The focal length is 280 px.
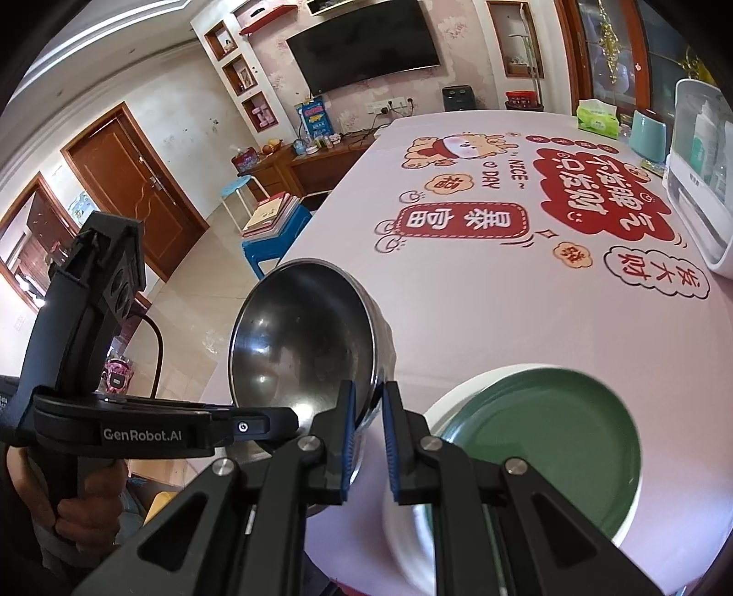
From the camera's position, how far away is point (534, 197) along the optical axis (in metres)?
0.369

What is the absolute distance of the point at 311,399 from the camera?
0.554 ft

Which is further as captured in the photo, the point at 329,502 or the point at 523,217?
the point at 523,217

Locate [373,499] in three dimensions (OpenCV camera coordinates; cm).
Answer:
(0.5, 16.3, 21.1)

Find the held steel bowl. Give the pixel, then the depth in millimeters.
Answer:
(302, 339), 180 millimeters

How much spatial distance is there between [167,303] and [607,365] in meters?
3.002

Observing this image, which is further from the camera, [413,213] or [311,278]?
[413,213]

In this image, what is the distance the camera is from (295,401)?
171 mm

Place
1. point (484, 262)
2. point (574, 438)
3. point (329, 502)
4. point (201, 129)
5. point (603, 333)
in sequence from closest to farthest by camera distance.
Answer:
point (329, 502) < point (574, 438) < point (603, 333) < point (484, 262) < point (201, 129)

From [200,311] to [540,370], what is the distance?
2.217m

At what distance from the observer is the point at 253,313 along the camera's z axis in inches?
6.86

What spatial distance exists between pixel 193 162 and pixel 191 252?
1.139m

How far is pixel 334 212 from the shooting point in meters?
0.516

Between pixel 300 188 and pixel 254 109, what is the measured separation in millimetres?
988

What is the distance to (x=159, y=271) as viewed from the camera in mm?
2435

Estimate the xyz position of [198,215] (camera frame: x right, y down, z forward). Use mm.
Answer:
(-2042, -1213, 2778)

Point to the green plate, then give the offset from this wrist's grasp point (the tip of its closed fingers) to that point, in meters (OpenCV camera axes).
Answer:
(541, 440), offset (0.128, 0.056, 0.036)

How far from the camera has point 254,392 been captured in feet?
0.550

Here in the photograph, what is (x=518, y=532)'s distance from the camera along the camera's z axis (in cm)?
4.4
